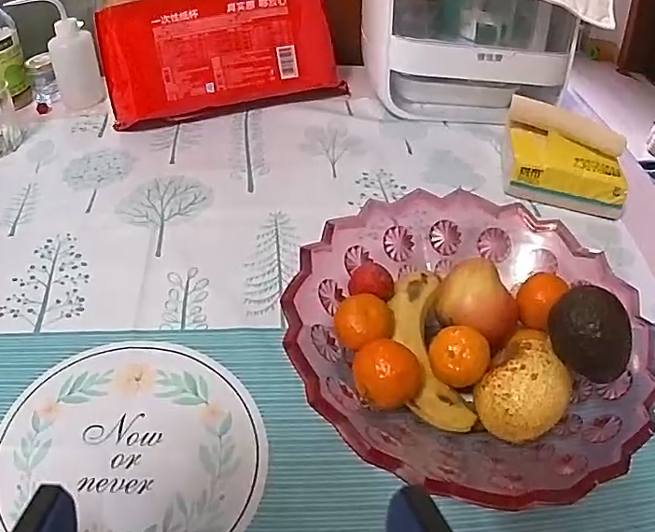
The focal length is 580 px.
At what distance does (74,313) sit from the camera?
45.3 centimetres

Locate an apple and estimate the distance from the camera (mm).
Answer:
(472, 300), 402 mm

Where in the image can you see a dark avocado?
(589, 332)

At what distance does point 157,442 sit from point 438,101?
1.745 ft

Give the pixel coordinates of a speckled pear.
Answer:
(523, 398)

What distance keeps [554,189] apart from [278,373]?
366 millimetres

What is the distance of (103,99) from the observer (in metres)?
0.74

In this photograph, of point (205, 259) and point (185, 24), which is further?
point (185, 24)

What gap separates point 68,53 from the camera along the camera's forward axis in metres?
0.67

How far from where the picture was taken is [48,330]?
1.438ft

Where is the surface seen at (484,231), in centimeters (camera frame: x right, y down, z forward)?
(13.6, -3.2, 47.8)

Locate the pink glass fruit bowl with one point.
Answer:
(472, 482)

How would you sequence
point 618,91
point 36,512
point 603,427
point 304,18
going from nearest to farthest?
1. point 36,512
2. point 603,427
3. point 304,18
4. point 618,91

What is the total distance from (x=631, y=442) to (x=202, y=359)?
316mm

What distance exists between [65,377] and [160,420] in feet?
0.30

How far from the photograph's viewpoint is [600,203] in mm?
579

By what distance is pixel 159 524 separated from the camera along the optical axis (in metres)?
0.33

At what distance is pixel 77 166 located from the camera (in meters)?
0.62

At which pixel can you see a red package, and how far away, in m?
[220, 62], 0.654 m

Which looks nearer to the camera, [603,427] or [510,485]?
[510,485]

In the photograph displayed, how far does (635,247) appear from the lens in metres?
0.56

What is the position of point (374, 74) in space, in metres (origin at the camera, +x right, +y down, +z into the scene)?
(0.066, -0.246, 0.705)

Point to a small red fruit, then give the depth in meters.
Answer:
(369, 281), 0.413 meters
